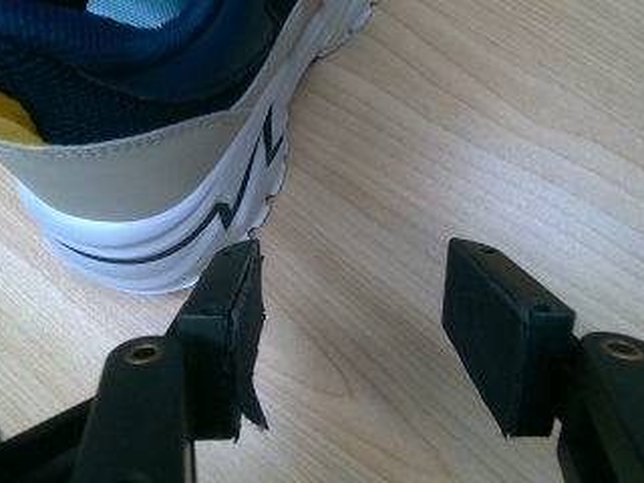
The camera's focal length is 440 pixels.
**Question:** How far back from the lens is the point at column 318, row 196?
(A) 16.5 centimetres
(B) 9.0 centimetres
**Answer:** A

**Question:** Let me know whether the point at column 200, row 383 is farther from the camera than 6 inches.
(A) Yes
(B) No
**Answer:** B

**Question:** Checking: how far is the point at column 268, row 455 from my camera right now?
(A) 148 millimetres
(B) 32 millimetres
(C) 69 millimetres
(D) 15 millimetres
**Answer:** A

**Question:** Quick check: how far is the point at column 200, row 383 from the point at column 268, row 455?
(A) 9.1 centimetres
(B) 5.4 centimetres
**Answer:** A

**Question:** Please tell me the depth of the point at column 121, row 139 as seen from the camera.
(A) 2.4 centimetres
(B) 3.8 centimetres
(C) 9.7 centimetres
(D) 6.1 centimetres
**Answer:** C

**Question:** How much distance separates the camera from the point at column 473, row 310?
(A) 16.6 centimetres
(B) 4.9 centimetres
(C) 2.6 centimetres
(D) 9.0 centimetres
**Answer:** D

